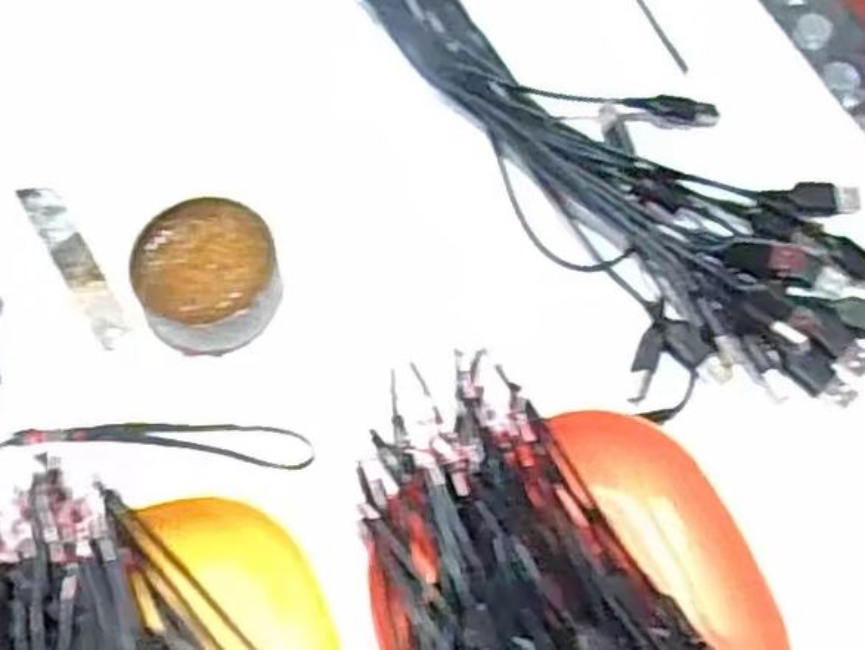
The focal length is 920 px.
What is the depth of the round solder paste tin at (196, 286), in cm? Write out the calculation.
Endpoints: (205, 196), (205, 355)
True size ≈ 7.0 cm
Apparent size = 355 - 196 = 159 px
Depth = focal length * true size / apparent size = 920 * 7.0 / 159 = 40.5 cm
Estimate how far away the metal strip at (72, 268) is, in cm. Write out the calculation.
Endpoints: (33, 187), (118, 342)
True size ≈ 8.0 cm
Apparent size = sqrt((118 - 33)^2 + (342 - 187)^2) = 177 px
Depth = focal length * true size / apparent size = 920 * 8.0 / 177 = 41.6 cm
